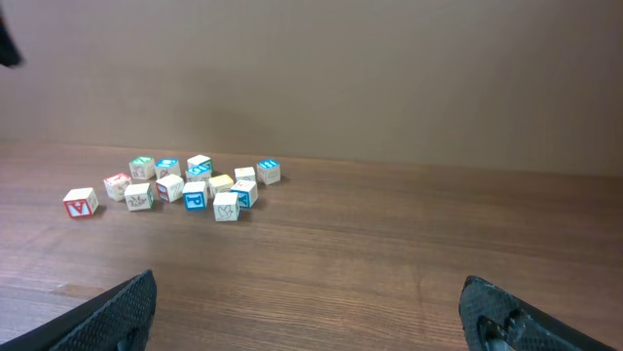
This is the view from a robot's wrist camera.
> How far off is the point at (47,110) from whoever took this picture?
0.674 metres
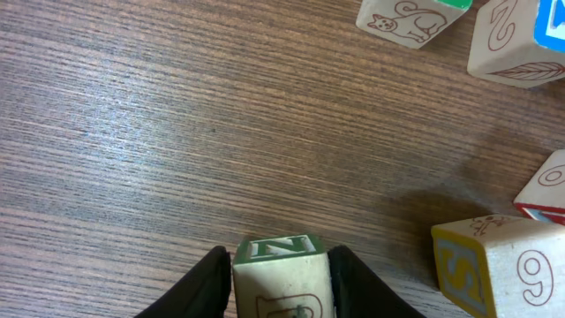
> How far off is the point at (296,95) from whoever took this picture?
0.121 metres
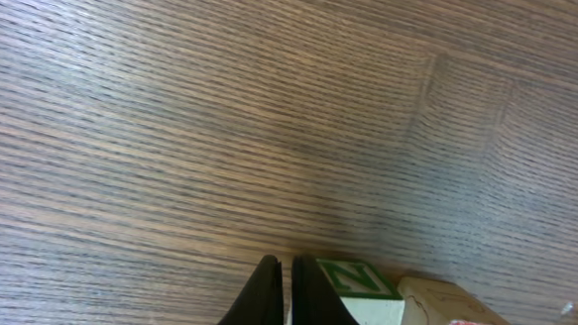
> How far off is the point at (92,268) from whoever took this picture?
0.113 metres
